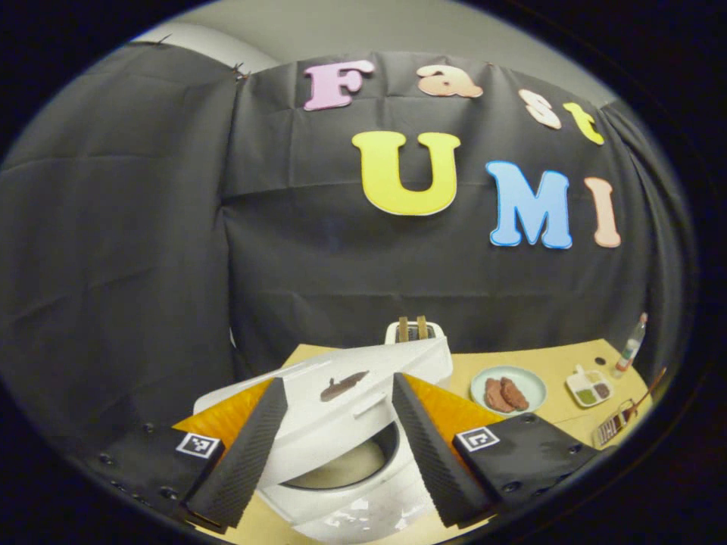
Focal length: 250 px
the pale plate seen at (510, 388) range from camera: 0.455 m
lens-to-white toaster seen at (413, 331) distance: 0.530 m
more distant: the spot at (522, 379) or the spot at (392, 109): the spot at (392, 109)
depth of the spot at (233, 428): 0.075 m
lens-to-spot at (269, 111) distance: 0.786 m
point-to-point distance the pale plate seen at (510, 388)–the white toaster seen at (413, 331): 0.317 m
